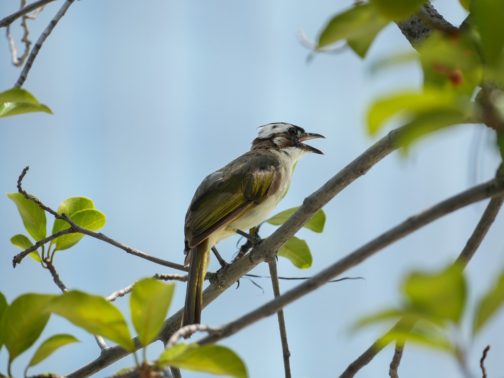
What width must the gripper clear to close on the bird at (239, 200)? Use centimeters.
Answer: roughly 5.6 cm
Could you check which is nearer to the camera, the thin twig at (85, 232) or the bird at (239, 200)?
Answer: The thin twig, by the look of it.
So how long's the thin twig at (85, 232)? Use centimeters.
Answer: Best guess, 13.0 cm.
Based on this photo, what's the distance between the thin twig at (85, 232) and the bird at (239, 200)? Use centimeters.
Answer: roughly 16.3 cm
